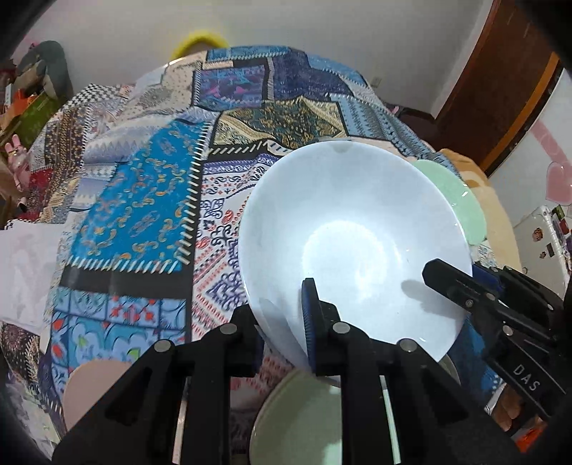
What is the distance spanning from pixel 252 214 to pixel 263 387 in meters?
0.136

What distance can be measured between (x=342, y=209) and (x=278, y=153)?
158 mm

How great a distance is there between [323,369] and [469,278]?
0.313 ft

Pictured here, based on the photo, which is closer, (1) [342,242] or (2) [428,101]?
(1) [342,242]

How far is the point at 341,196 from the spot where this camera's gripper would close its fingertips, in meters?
0.072

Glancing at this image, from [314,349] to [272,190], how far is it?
8.0cm

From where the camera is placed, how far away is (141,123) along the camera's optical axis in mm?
330

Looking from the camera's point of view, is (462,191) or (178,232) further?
(462,191)

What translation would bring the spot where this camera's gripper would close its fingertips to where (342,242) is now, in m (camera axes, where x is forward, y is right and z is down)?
(0.017, 0.039, -0.027)

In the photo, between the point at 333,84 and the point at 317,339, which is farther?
the point at 333,84

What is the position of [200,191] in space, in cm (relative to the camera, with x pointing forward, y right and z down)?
(24.4, -10.2, -4.8)

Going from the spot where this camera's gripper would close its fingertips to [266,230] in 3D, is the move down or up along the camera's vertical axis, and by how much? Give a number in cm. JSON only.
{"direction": "up", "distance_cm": 3.5}

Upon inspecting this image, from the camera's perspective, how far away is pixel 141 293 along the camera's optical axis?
177 millimetres

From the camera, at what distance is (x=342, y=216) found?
5.98 inches

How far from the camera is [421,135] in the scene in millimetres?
1533

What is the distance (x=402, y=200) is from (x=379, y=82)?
1.799 meters

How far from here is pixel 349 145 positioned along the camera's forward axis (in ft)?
0.426

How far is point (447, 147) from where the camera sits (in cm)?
156.4

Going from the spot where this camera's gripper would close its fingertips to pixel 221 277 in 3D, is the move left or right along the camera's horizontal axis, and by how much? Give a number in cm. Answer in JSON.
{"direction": "left", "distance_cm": 6.1}

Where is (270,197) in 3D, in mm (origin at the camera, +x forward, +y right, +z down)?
(115, -9, -18)

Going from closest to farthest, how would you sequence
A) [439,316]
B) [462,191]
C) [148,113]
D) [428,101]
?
[439,316] → [462,191] → [148,113] → [428,101]

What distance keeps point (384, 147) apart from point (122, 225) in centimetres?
43.5

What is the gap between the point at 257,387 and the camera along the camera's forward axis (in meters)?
0.141

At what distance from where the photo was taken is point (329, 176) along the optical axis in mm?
138

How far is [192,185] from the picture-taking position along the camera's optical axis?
24.7 centimetres

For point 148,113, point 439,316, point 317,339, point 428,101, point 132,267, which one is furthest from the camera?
point 428,101

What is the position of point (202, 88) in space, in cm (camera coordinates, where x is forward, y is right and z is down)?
(42.9, -20.7, -35.2)
